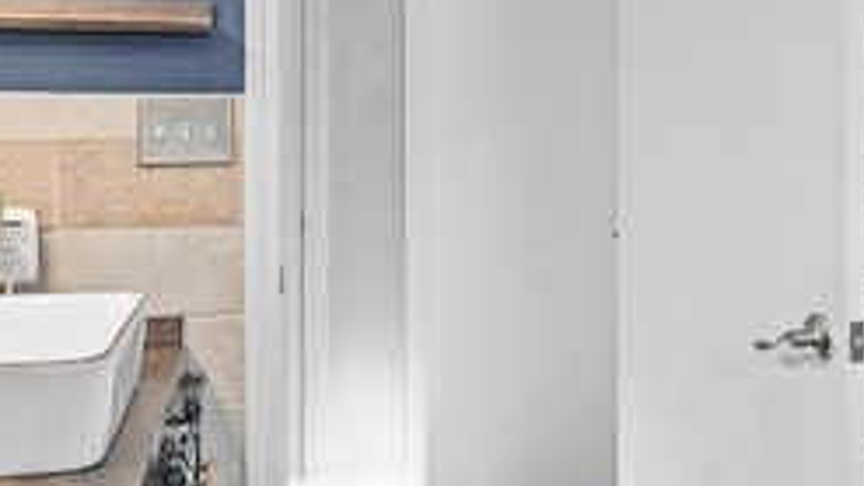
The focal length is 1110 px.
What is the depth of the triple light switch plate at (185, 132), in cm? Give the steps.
Edges: (136, 132), (234, 132)
Real span ≈ 18.2 cm
Apparent span = 234 - 136 = 98 px
Distance from the camera = focal length * real span / apparent span = 1110 * 18.2 / 98 = 206.1 cm
